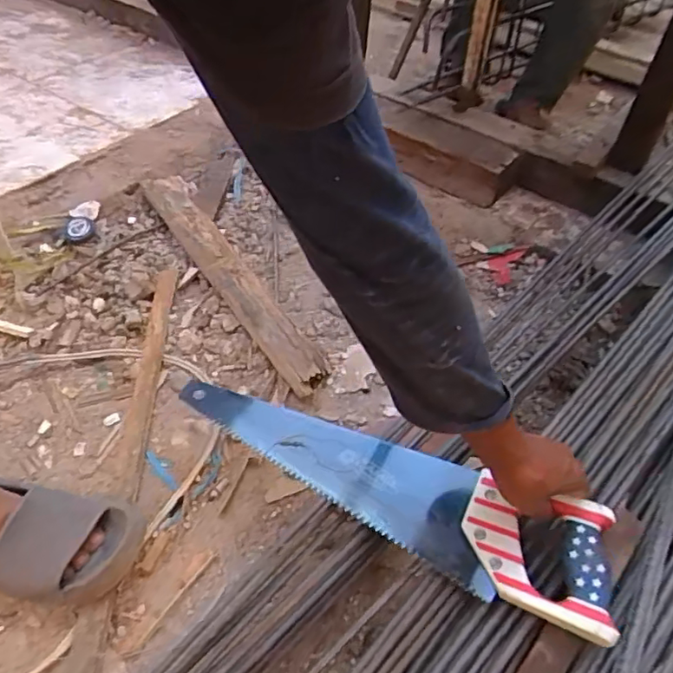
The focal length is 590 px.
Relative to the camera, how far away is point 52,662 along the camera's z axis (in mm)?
622

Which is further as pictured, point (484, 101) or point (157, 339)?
point (484, 101)

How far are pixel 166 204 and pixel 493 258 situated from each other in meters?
0.64

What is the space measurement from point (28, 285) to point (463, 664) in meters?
0.89

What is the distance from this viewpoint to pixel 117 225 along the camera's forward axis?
3.765 ft

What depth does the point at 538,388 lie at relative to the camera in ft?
3.00

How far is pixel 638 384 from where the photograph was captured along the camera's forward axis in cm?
77.9

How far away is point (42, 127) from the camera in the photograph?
1.30 m

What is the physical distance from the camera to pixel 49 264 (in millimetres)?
1048

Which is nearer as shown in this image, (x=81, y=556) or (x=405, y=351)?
(x=405, y=351)

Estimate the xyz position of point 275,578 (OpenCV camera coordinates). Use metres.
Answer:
(-0.064, 0.253, 0.613)

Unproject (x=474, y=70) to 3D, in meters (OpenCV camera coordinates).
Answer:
(0.282, -0.543, 1.196)

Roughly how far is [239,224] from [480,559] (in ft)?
2.75

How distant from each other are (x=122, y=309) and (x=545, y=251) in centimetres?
75.9

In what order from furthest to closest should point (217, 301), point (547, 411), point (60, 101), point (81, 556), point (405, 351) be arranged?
point (60, 101)
point (217, 301)
point (547, 411)
point (81, 556)
point (405, 351)

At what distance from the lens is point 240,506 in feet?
2.50

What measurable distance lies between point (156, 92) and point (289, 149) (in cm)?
130.6

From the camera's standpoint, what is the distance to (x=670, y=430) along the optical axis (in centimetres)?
68.7

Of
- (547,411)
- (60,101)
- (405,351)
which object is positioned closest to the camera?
(405,351)

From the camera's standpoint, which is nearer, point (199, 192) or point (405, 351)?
point (405, 351)

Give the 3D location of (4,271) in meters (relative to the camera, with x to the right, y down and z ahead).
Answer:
(-0.571, -0.113, 1.008)

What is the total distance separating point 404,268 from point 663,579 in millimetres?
441

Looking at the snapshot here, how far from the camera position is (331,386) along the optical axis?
0.90 metres
